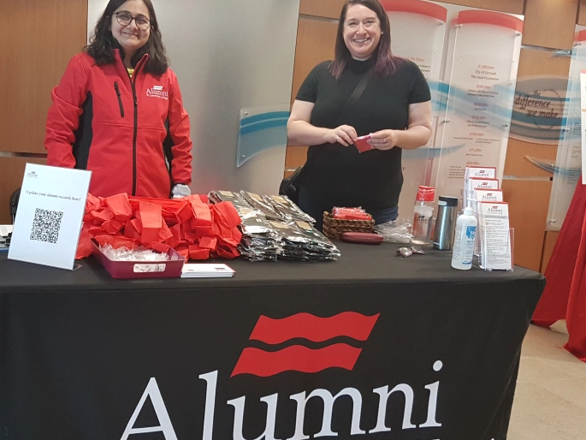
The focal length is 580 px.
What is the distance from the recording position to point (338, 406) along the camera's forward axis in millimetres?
1732

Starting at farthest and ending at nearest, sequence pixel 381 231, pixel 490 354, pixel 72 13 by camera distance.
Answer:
pixel 72 13 → pixel 381 231 → pixel 490 354

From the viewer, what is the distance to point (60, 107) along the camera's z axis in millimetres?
2372

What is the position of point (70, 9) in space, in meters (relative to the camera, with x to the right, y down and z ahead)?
(-1.17, -1.10, 2.98)

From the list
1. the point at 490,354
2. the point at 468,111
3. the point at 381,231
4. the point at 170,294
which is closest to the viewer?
the point at 170,294

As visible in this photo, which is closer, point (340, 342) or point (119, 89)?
point (340, 342)

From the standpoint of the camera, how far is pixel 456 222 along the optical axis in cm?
193

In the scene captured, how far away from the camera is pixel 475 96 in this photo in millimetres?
4081

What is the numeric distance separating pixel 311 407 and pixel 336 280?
15.5 inches

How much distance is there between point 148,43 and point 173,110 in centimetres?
32

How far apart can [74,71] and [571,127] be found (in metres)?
3.64

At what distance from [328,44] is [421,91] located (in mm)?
1221

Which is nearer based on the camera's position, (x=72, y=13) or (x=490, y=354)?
(x=490, y=354)

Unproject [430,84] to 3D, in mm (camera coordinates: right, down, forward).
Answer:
(902, -894, 3947)

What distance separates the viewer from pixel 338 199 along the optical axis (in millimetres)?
2587

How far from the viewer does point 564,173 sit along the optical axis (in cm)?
454

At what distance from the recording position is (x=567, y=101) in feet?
14.5

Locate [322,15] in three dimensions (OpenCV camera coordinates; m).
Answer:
(0.18, -1.23, 3.54)

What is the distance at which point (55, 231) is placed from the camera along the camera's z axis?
145 cm

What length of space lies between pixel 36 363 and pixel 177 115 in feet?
5.07

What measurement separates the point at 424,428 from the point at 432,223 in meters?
0.75

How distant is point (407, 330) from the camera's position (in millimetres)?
1767

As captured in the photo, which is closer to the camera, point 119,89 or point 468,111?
point 119,89
